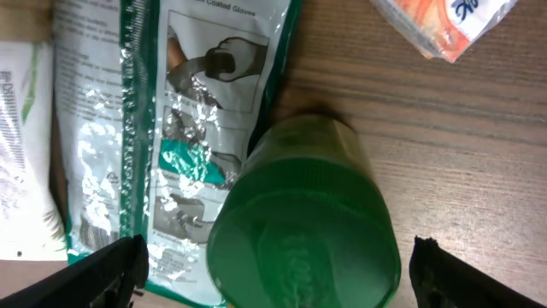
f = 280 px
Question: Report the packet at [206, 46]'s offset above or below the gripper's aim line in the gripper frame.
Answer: Up: 6.2 cm.

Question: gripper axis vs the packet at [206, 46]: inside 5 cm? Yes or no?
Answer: No.

